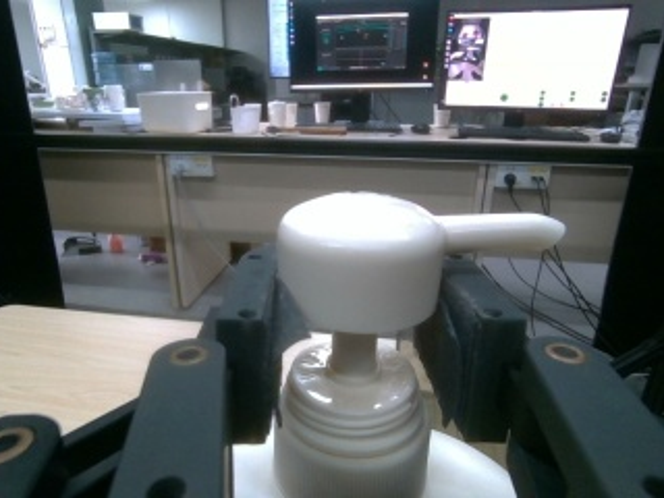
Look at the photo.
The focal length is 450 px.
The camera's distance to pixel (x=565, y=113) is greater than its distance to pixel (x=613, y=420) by 166 cm.
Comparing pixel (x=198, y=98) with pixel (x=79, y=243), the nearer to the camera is pixel (x=198, y=98).
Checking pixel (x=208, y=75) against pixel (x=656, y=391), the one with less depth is pixel (x=656, y=391).
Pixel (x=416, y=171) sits 158 cm from the camera.
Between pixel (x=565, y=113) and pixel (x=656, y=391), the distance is 101 cm.
